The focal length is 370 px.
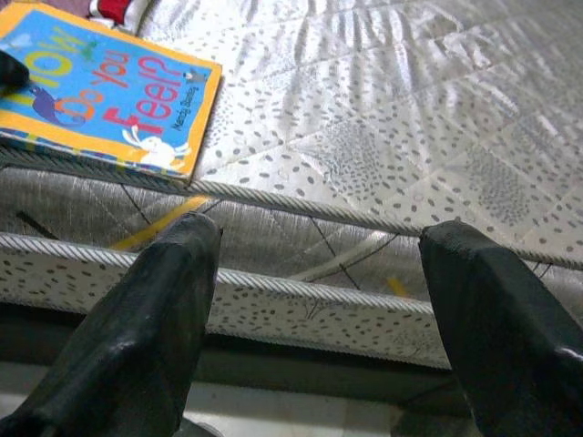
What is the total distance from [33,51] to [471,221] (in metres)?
0.40

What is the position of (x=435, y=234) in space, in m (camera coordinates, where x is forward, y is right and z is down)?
(0.095, 0.037, 0.005)

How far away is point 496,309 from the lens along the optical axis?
0.214 feet

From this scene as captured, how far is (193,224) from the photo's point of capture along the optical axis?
0.09 m

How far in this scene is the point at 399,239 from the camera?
30.4 cm

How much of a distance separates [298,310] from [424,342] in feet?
0.48

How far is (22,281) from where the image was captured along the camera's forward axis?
34.0 cm

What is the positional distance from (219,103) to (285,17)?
0.22 m

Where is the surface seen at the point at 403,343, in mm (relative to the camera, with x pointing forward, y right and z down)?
(393, 120, 137)

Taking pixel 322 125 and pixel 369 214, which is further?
pixel 322 125

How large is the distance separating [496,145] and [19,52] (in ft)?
1.54

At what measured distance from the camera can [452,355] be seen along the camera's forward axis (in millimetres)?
84

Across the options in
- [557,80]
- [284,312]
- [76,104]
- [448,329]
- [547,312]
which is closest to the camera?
[547,312]

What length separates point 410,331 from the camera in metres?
0.37

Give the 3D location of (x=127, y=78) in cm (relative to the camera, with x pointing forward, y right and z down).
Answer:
(32.3, -14.1, -11.8)

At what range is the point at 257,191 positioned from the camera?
0.29 meters

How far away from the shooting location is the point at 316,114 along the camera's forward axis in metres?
0.38

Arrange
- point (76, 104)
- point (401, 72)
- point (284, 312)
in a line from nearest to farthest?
point (76, 104) < point (284, 312) < point (401, 72)

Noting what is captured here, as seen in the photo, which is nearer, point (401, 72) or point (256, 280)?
point (256, 280)

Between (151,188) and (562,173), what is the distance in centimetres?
43.2

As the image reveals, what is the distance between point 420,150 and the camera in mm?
380

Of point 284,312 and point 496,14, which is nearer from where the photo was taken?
point 284,312

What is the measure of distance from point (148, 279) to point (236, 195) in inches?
8.91
